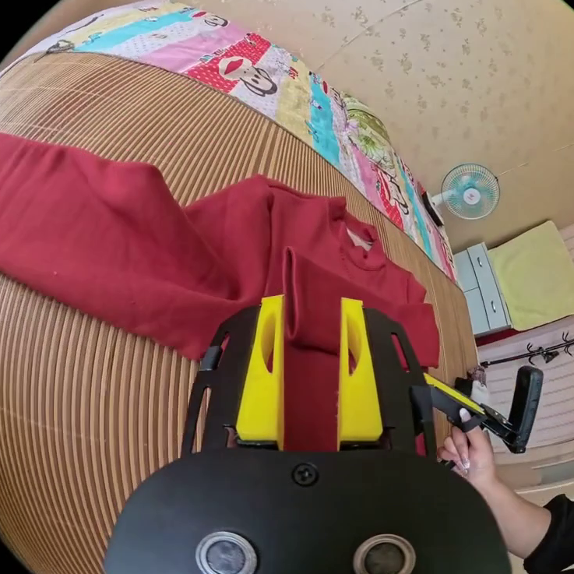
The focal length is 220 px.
From this vantage point, how far off is the spot at (x=477, y=172), in cm?
88.4 cm.
From this vantage point, how far off is the spot at (x=149, y=452), in cm?
15.4 cm.
From this vantage point, how far off is the red long sleeve shirt located at (x=172, y=249), in cm?
20.2 cm.
